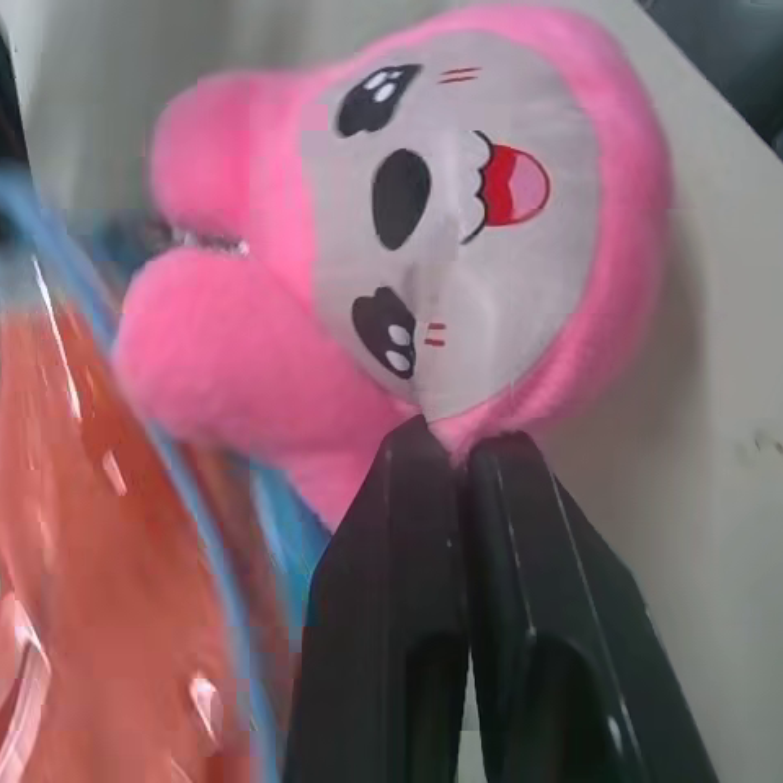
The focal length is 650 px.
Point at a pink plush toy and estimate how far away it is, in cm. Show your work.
Location: (447, 196)
Endpoints: (122, 376), (653, 114)
Span in pixels = sqrt((653 - 122)^2 + (376 - 114)^2) = 592 px
Real span ≈ 9.6 cm
Distance from the camera = focal length * real span / span in pixels = 650 * 9.6 / 592 = 10.5 cm
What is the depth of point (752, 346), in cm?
14.4
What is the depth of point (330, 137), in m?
0.12
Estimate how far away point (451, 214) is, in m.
0.10
